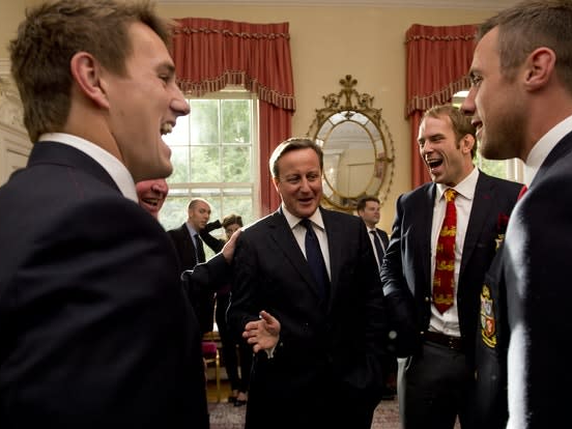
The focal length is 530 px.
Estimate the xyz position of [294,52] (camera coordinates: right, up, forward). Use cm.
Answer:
(9, 173, 564)

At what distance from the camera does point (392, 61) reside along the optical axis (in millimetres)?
5699

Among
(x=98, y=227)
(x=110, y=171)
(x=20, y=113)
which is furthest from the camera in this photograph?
(x=20, y=113)

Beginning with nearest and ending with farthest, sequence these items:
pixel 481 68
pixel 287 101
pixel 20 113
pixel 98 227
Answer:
pixel 98 227 → pixel 481 68 → pixel 20 113 → pixel 287 101

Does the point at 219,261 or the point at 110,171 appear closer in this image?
the point at 110,171

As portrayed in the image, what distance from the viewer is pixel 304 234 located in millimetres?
2104

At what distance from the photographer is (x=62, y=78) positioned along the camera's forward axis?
0.92 m

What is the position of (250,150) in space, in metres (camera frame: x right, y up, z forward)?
(-0.39, 0.70, 5.81)

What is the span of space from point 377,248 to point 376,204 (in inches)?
20.4

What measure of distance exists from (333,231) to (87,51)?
1298mm

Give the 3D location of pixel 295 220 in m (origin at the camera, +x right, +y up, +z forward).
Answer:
(0.04, -0.02, 2.10)

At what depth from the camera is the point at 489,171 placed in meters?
6.07

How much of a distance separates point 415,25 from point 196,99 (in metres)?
2.47

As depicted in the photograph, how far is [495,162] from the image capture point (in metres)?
6.10

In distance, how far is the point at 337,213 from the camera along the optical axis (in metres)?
2.17

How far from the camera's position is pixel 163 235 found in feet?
2.58

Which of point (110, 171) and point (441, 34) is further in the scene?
point (441, 34)

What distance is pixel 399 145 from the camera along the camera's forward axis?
5685mm

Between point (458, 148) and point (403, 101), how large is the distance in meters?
3.66

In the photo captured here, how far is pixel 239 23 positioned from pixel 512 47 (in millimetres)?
4711

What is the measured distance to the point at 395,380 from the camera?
4.85m

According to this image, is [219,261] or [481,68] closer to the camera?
[481,68]

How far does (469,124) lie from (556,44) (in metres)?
1.20
